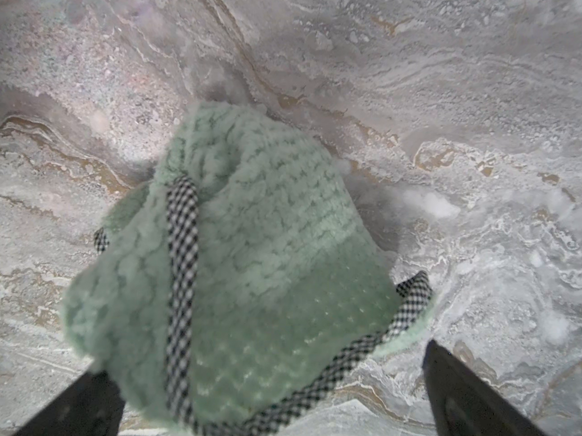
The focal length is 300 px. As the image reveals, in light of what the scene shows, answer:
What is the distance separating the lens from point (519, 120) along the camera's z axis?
0.527 feet

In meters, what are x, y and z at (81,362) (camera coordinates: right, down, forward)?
(-0.151, 0.096, 0.219)

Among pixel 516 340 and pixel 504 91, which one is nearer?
pixel 504 91

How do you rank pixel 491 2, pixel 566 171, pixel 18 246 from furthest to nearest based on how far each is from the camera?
pixel 18 246
pixel 566 171
pixel 491 2

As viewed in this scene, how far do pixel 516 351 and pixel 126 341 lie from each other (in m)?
0.23

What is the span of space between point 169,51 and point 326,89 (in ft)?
0.28

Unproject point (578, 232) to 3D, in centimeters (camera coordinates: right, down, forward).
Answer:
(16.2, 0.7, 17.8)

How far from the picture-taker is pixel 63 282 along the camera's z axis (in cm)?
20.0

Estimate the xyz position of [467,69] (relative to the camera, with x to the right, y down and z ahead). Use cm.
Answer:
(9.0, -7.2, 15.4)

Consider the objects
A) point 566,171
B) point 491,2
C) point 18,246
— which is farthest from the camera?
point 18,246

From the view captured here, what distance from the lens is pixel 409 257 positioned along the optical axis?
186 mm

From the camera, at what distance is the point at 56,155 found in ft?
0.57

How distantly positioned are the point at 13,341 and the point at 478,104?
334 mm

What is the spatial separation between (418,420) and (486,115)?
7.58 inches

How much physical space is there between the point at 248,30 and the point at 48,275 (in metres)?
0.20

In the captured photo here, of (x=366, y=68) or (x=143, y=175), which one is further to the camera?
(x=143, y=175)

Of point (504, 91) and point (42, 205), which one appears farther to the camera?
point (42, 205)

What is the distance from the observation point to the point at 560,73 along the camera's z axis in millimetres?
153

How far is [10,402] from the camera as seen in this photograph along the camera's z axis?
0.23 meters

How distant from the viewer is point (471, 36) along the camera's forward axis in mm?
149

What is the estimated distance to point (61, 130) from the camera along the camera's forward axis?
0.556 ft

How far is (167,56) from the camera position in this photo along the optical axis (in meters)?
0.16

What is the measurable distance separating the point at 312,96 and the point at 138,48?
97 millimetres
